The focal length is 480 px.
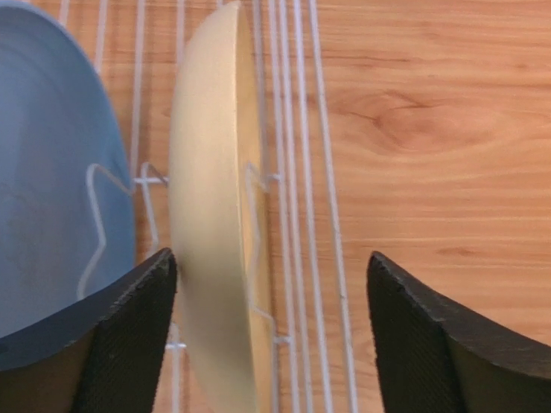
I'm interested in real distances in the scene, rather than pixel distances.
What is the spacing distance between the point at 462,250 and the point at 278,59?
0.208 metres

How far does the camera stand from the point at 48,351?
0.242 feet

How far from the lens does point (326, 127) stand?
374mm

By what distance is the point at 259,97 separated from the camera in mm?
381

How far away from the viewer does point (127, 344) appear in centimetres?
10.1

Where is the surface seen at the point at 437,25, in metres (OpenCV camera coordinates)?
(0.141, -0.158, 0.419)

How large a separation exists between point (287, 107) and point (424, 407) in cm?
31.1

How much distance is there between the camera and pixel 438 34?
0.416m

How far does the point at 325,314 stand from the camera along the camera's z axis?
0.334m

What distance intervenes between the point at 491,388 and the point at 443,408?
0.82 inches

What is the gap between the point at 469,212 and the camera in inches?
14.41

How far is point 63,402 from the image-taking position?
0.072m

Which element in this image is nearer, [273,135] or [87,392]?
[87,392]

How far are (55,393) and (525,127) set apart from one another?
1.349 feet

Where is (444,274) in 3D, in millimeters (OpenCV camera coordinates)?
(122, 49, 349)

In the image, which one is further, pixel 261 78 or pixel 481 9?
pixel 481 9

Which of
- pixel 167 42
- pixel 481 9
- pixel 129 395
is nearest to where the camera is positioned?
pixel 129 395

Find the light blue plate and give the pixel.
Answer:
(2, 176)
